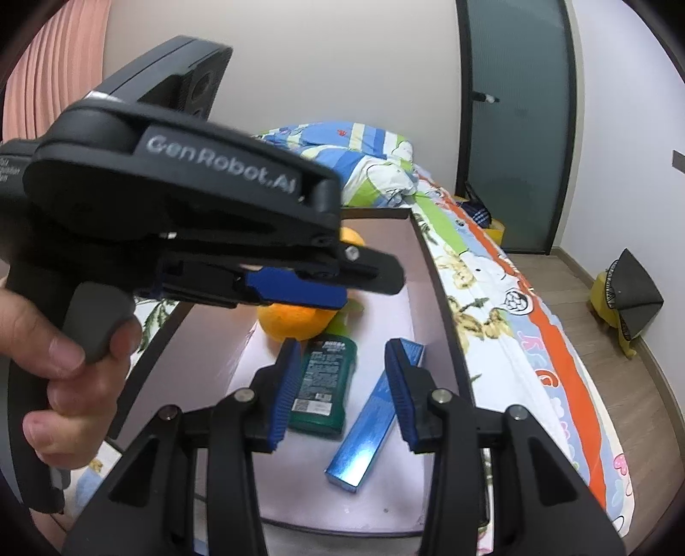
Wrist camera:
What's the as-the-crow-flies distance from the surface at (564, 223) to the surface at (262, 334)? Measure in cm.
roughly 201.3 cm
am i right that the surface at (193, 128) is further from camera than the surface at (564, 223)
nope
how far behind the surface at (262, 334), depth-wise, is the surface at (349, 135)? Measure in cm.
roughly 71.8 cm
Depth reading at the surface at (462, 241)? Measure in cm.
roughly 49.0 cm
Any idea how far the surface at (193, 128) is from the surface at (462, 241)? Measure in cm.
roughly 52.6 cm
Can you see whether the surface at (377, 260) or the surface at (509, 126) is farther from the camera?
the surface at (509, 126)
